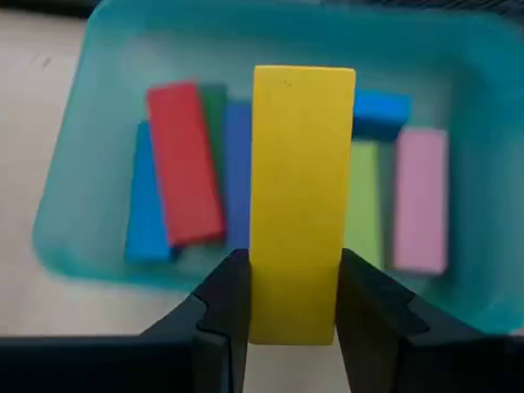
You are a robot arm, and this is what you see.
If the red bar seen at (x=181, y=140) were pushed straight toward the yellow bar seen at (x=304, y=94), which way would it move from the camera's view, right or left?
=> right
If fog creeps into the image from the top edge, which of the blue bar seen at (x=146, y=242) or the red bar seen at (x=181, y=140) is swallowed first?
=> the red bar
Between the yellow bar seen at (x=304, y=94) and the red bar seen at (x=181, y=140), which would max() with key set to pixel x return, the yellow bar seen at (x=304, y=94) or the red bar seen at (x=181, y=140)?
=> the yellow bar
